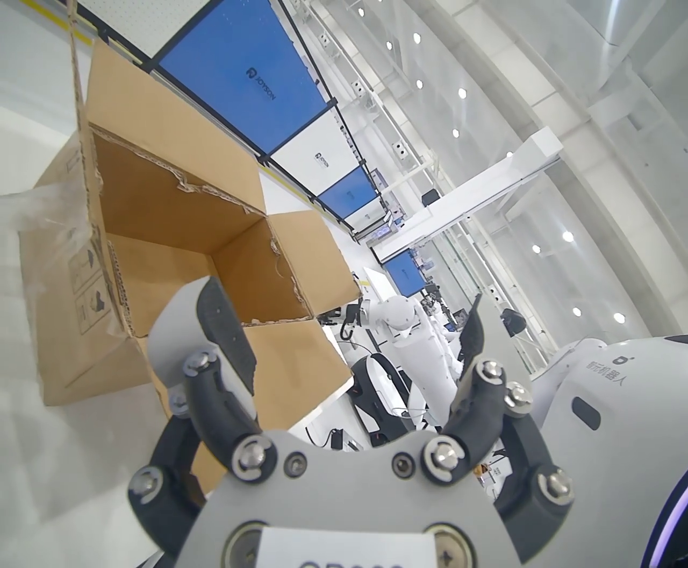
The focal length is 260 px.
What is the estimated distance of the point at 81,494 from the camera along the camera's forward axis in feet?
0.708

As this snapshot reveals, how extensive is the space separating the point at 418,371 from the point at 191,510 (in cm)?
55.6

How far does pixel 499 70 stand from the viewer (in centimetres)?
402.3

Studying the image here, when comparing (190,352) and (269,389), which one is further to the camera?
(269,389)

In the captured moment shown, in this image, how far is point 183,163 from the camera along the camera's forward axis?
0.343 metres

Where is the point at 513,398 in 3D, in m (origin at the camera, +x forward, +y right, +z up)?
(0.078, 0.051, -0.035)

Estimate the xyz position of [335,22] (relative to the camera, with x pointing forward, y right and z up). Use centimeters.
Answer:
(580.8, -33.5, 631.6)

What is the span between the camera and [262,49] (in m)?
2.107

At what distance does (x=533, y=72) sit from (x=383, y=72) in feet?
12.127

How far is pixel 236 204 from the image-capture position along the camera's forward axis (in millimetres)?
437

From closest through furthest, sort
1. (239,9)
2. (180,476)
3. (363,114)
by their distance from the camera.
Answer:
(180,476)
(239,9)
(363,114)

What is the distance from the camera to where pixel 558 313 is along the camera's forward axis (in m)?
5.725

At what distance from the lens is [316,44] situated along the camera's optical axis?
5.388 m

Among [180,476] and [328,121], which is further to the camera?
[328,121]

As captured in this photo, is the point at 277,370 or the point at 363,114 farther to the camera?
the point at 363,114

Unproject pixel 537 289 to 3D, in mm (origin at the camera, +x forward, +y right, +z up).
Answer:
(5970, 4496, -121)

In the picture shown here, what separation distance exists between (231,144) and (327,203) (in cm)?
471.4

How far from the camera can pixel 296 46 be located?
2261 mm

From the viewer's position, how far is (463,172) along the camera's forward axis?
6.074 meters

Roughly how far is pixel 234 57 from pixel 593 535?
10.269 ft

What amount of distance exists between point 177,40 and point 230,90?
565mm

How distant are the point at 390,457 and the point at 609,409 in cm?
38.5

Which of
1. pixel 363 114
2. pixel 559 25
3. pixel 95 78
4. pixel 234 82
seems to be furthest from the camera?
pixel 363 114
